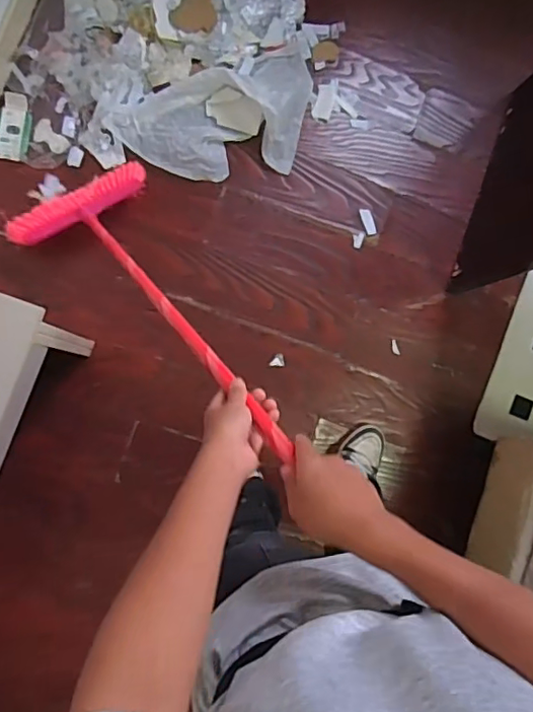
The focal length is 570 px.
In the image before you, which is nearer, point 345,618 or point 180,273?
point 345,618

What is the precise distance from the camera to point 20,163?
130.7 cm

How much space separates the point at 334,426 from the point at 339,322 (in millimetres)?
254

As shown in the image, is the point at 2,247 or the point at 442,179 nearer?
the point at 2,247

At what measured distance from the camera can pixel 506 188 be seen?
4.636 ft

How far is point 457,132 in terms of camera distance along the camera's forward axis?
4.816 feet

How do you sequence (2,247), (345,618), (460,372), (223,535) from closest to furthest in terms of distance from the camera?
(345,618), (223,535), (2,247), (460,372)

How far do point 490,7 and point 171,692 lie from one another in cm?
168.8

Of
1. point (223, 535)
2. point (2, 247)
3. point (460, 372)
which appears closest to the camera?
point (223, 535)

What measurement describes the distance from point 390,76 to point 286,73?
0.27 meters

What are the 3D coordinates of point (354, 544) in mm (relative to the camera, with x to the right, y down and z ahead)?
(69, 148, 447)

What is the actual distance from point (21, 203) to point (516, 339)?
1237mm

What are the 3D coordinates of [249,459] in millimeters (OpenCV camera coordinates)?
(-17, 104, 568)

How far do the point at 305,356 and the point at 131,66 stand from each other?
2.600ft

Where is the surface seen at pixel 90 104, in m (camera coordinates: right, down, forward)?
(-0.412, -0.588, 1.330)

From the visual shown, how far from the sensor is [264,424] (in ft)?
1.96

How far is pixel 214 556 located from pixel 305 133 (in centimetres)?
118.2

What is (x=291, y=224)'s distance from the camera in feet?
4.53

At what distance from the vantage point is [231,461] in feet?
1.78

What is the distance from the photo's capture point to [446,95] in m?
1.46

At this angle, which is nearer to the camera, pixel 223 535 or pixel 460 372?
pixel 223 535

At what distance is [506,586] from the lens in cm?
39.6

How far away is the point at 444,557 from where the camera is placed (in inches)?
16.44
